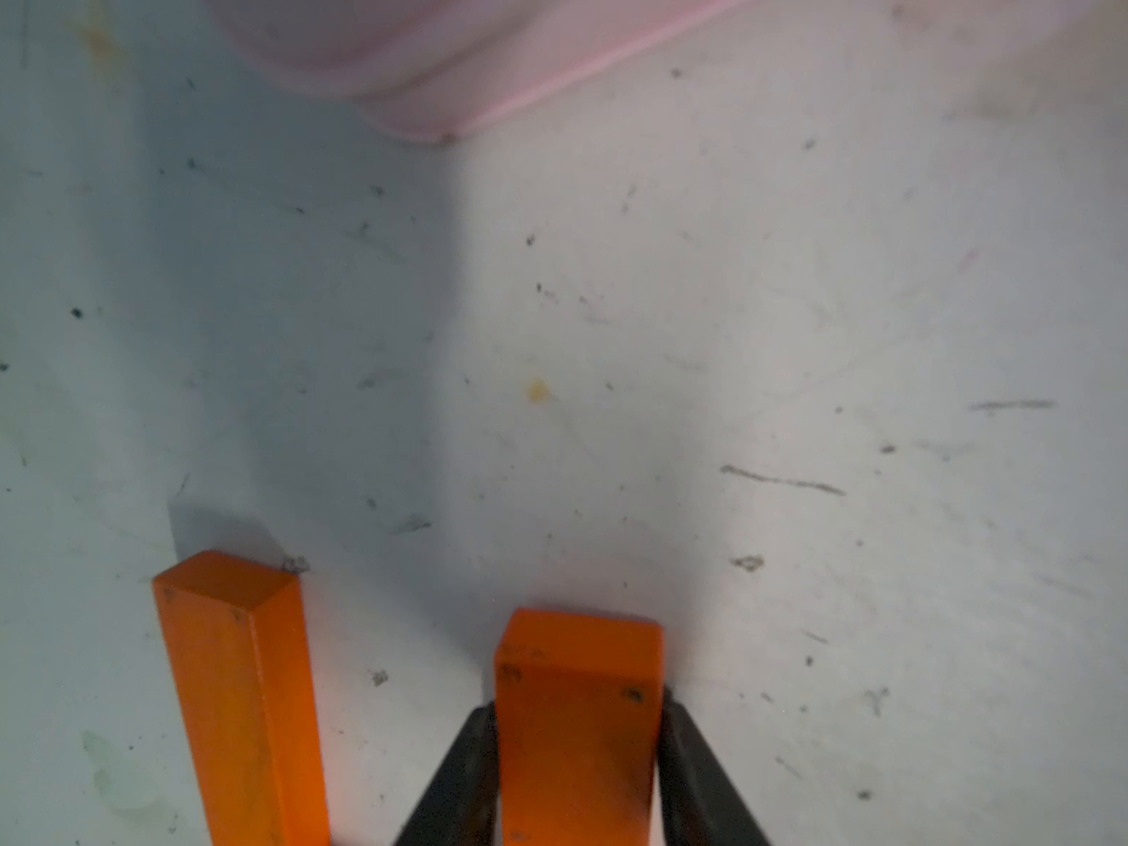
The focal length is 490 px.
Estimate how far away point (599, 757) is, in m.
0.082
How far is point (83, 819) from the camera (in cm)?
19.5
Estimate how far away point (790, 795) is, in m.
0.094
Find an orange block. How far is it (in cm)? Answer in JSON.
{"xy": [231, 613], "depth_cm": 10.3}
